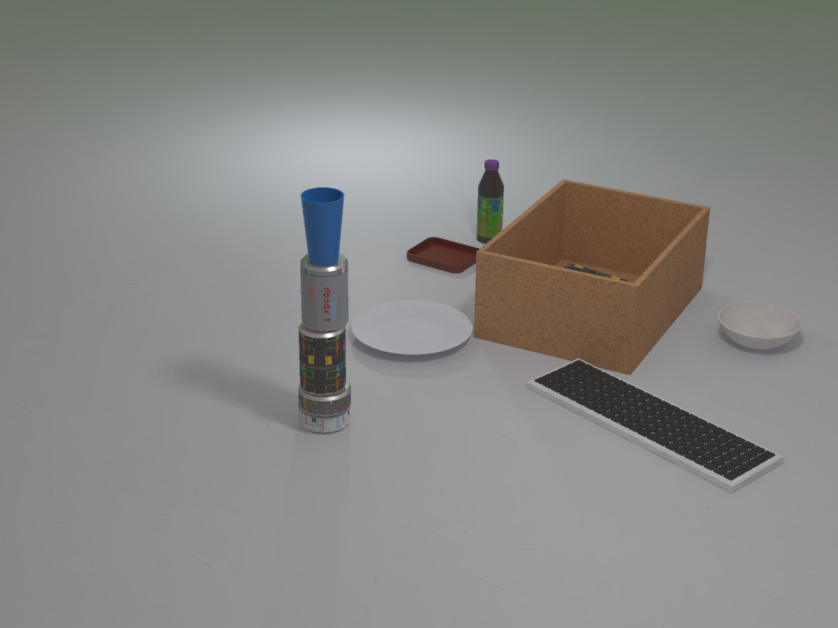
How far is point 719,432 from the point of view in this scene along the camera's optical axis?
2458 millimetres

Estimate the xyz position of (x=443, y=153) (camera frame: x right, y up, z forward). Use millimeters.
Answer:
(57, 380, 3633)

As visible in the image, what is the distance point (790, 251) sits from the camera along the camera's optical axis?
314.4cm

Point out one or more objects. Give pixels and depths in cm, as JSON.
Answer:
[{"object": "bowl", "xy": [759, 324], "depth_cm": 282.0}, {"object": "bottle", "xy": [489, 203], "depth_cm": 311.8}]

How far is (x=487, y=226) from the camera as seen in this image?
10.308 feet

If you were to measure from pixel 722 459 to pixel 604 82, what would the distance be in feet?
6.387

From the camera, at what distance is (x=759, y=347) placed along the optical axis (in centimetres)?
272.4

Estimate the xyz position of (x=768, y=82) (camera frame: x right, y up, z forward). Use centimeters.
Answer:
(94.5, 62.8, 415.5)

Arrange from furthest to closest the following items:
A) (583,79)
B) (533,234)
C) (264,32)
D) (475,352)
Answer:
(264,32)
(583,79)
(533,234)
(475,352)

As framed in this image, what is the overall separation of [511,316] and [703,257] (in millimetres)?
451

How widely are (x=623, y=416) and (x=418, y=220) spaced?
35.97 inches

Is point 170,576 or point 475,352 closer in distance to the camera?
point 170,576

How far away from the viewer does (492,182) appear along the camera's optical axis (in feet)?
10.185

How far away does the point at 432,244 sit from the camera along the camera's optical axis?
314.8cm

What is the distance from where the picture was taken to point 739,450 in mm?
2407

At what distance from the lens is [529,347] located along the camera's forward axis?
2733mm

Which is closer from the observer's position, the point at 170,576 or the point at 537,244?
the point at 170,576

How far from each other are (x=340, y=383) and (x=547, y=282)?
44.4 cm
